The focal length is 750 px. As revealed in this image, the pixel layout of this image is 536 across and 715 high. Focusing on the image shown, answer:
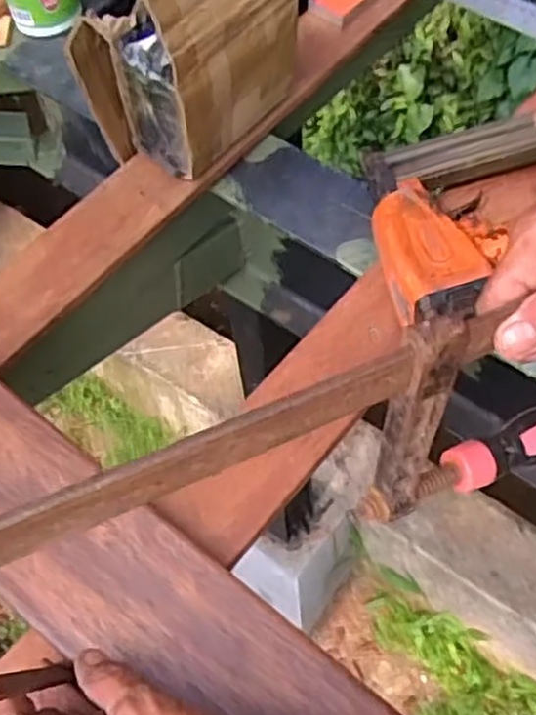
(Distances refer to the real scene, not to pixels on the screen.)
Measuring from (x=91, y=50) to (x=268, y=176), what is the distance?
0.163m

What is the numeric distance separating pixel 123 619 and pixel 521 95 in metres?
2.257

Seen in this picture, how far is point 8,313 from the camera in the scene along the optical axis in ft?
1.746

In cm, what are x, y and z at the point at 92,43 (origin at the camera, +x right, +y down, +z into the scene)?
(-11.9, -21.4, 52.3)

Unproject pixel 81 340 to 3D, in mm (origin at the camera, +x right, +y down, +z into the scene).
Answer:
(-144, -12, 587)

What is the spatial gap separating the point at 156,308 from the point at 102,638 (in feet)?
1.079

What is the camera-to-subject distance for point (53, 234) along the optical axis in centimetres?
55.5

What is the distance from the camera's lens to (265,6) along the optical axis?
537 millimetres

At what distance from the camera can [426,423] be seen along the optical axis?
32.4 centimetres

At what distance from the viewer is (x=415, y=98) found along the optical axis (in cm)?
257.6

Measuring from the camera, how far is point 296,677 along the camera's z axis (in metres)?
0.369

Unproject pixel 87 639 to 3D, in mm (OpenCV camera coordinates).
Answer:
(-94, 147, 386)

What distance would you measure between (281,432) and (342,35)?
0.513 m

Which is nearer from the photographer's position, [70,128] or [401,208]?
[401,208]

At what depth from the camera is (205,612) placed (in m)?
0.391

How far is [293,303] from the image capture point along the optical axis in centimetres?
72.3

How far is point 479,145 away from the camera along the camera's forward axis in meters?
0.548

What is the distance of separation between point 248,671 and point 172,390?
8.472 ft

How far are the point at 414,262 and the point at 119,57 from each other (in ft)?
0.821
